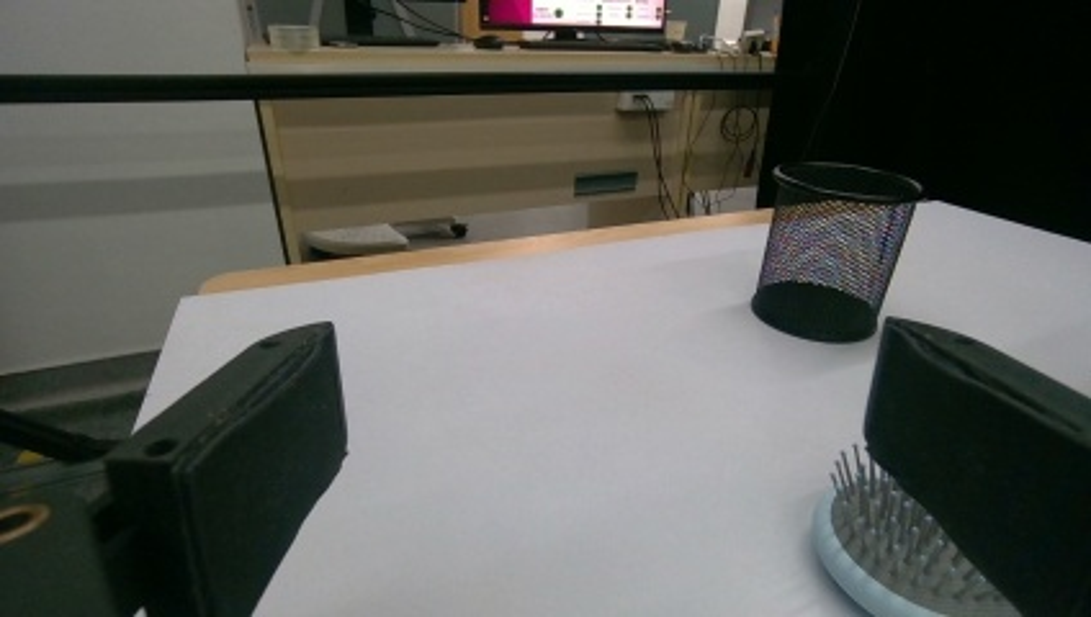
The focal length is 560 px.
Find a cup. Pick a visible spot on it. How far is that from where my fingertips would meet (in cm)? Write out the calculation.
Where the fingertips would meet: pixel (594, 345), depth ≈ 11.4 cm
Cup: pixel (847, 204), depth ≈ 32.0 cm
Forward = object depth - fingertip depth = 32.0 - 11.4 = 20.6 cm
Right of the fingertips ≈ 16.4 cm
Down from the fingertips ≈ -6.8 cm
Distance = √(forward² + right² + down²) = √(20.6² + 16.4² + (-6.8)²) = 27.2 cm
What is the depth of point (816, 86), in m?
1.421
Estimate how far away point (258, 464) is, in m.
0.068
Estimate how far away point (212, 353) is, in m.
0.330
